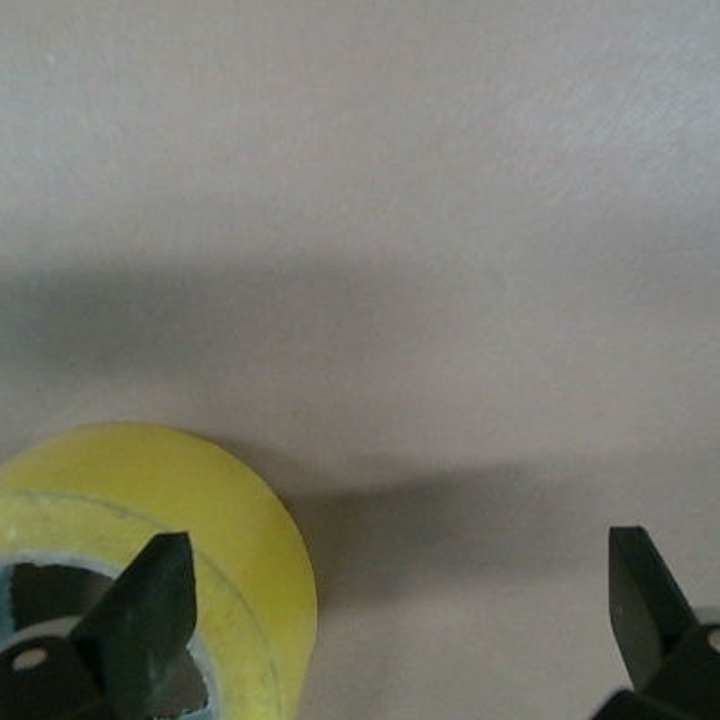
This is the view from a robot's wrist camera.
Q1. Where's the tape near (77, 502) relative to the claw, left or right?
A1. Left

